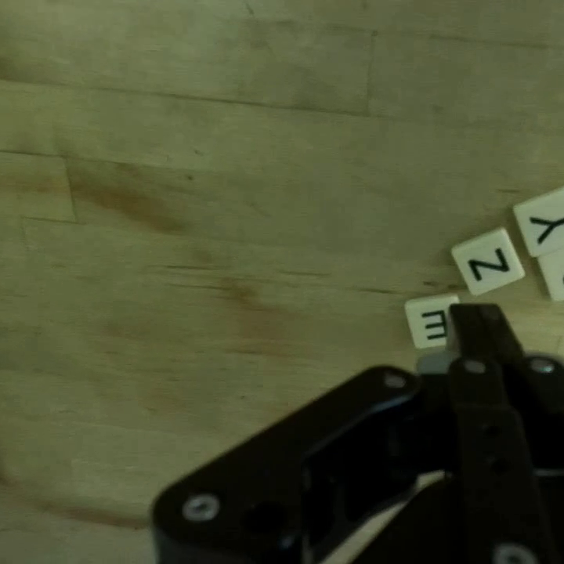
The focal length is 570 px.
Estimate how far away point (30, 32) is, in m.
0.171
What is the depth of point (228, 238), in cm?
19.7
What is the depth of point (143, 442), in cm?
24.8
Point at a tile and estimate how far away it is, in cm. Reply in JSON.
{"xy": [486, 259], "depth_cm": 18.6}
